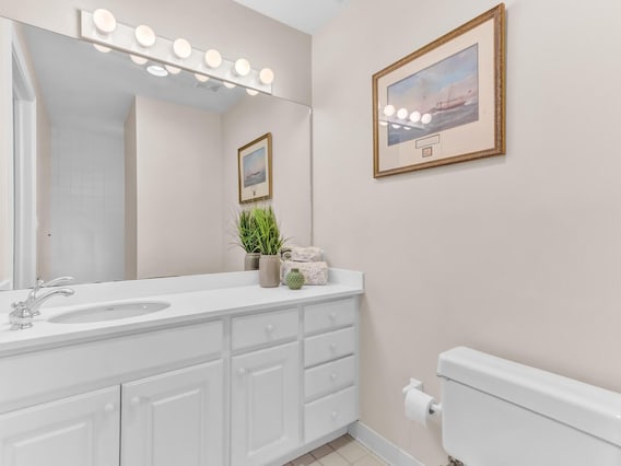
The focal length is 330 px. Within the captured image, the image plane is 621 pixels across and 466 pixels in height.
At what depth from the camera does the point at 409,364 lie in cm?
152

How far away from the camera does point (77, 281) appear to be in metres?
1.44

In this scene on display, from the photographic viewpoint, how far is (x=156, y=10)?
162 cm

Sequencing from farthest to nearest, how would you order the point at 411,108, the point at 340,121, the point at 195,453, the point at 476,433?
the point at 340,121
the point at 411,108
the point at 195,453
the point at 476,433

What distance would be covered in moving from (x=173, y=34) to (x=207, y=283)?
1.26m

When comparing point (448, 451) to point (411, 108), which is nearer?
point (448, 451)

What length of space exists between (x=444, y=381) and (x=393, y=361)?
459 mm

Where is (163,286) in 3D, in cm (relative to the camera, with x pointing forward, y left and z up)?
(164, 71, -26)

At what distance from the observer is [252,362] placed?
139 cm

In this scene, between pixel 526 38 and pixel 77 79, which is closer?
pixel 526 38

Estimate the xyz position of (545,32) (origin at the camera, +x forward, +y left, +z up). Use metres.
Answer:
(1.07, -0.76, 0.65)

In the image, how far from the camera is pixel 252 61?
192 cm

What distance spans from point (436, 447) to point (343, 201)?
1.23m

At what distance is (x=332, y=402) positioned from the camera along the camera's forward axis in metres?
1.66

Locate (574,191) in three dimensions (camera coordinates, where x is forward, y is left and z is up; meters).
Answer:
(1.01, -0.80, 0.12)

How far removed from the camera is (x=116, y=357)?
1.11m

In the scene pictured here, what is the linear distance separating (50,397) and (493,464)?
135 centimetres

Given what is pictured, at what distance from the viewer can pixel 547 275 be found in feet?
3.53

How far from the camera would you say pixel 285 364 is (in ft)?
4.91

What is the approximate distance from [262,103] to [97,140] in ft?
2.87

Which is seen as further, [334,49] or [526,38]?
[334,49]

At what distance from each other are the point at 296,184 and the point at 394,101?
2.48 ft

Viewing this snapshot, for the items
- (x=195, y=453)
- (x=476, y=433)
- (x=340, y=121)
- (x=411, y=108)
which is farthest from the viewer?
(x=340, y=121)
